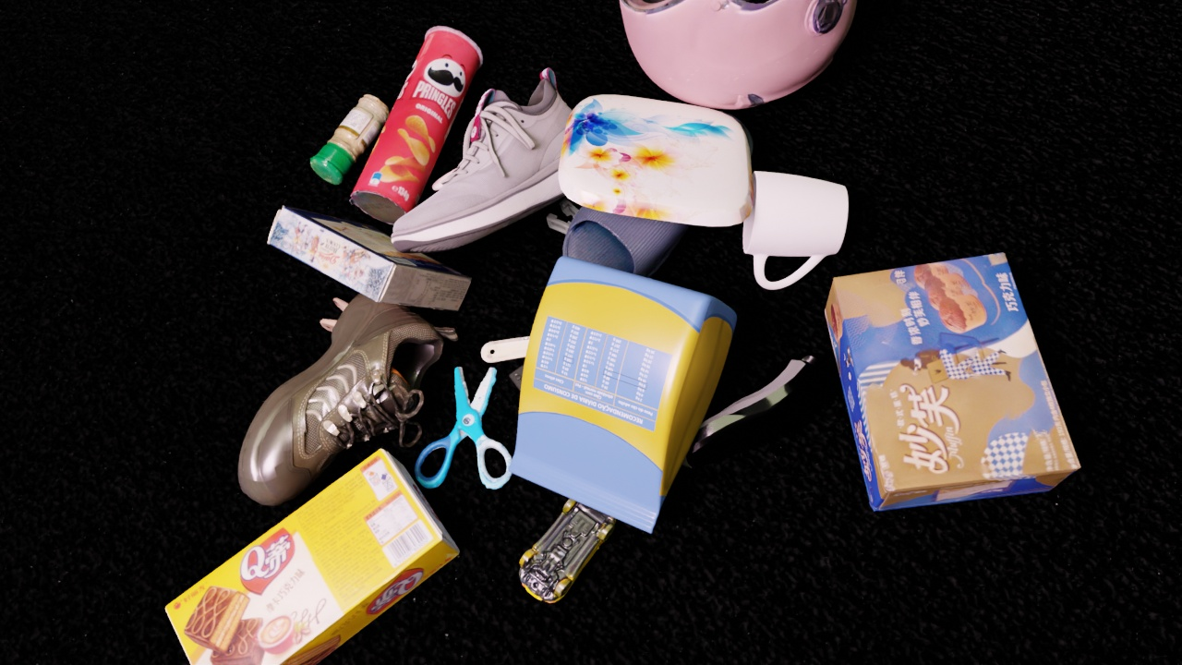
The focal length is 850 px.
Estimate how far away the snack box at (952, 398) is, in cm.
74.7
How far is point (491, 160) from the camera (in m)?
0.796
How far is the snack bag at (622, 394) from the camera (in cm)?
75.2
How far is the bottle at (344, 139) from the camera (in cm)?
98.5
